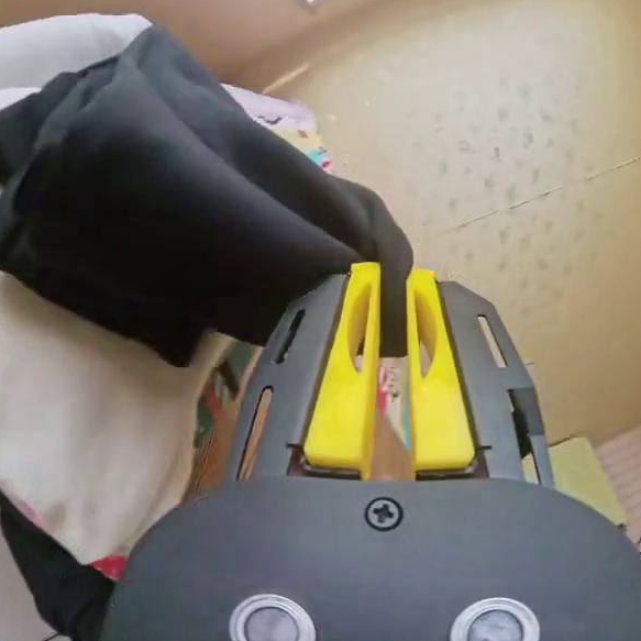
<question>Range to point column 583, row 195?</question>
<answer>It's about 4.1 ft away.</answer>
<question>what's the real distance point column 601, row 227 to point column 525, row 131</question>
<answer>Approximately 2.6 ft.</answer>
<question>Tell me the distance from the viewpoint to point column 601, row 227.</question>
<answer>Depth: 4.2 ft.</answer>
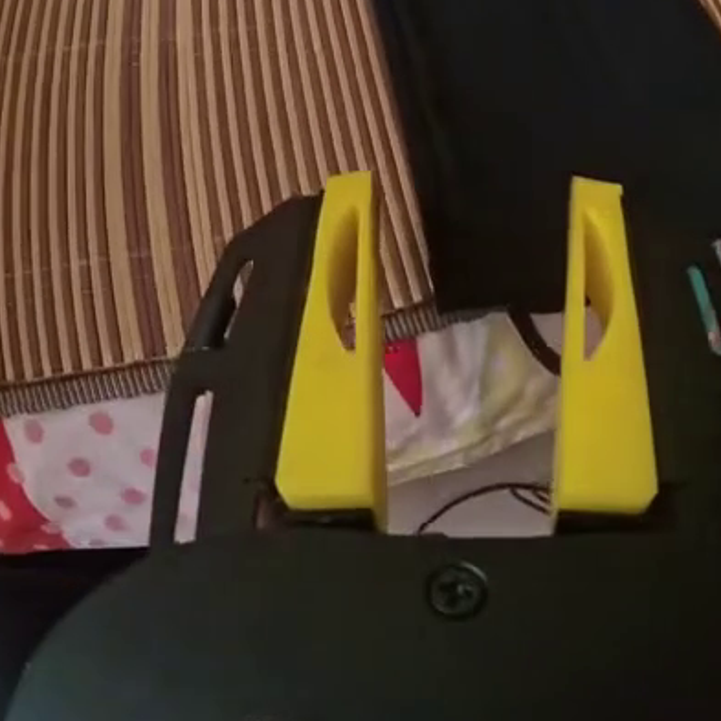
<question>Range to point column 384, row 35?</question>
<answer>It's about 0.8 ft away.</answer>
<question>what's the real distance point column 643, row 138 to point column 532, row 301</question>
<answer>Approximately 0.4 ft.</answer>
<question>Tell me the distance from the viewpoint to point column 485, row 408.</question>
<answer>Depth: 0.9 ft.</answer>
